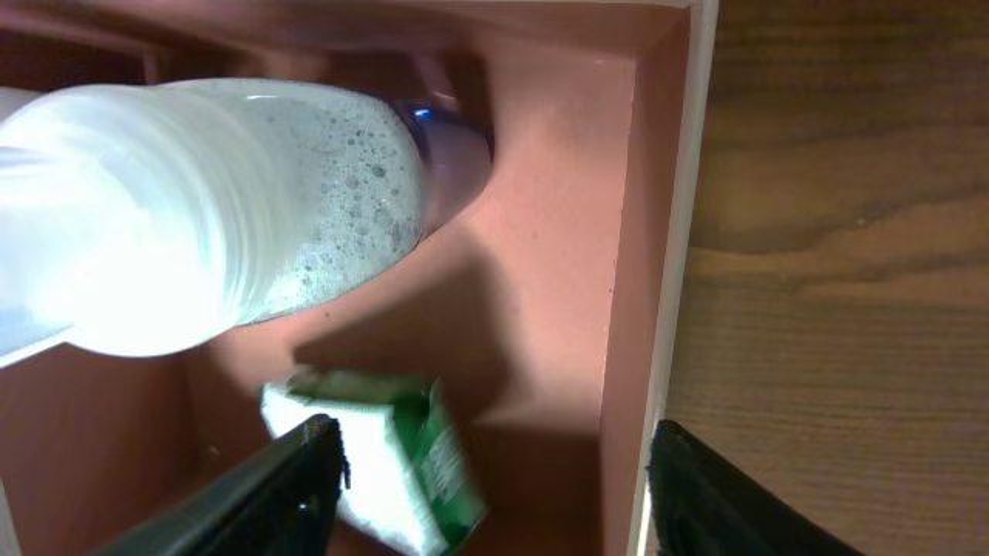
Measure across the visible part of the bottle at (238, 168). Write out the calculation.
Actual size ~ 4.2 cm
Edges: (232, 78), (249, 323)
Size in pixels = sqrt((249 - 232)**2 + (323 - 78)**2) = 246 px
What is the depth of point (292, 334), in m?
0.216
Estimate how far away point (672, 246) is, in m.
0.098
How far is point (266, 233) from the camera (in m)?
0.080
